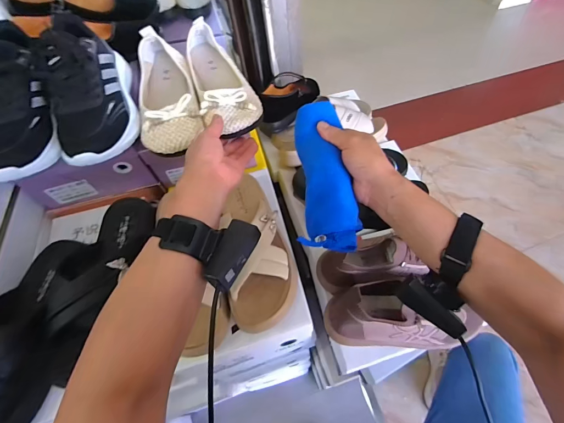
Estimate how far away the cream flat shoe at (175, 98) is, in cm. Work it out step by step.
Edge pixels: (151, 27), (157, 154)
Actual size across the view ≈ 20.3 cm
Size in pixels = √((157 - 151)² + (154 - 27)²) = 127 px
Focal length ≈ 310 px
Depth = focal length · actual size / size in pixels = 310 · 20.3 / 127 = 49.6 cm
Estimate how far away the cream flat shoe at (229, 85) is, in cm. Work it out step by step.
Edge pixels: (188, 32), (254, 127)
Actual size across the view ≈ 19.1 cm
Size in pixels = √((254 - 188)² + (127 - 32)²) = 116 px
Depth = focal length · actual size / size in pixels = 310 · 19.1 / 116 = 51.0 cm
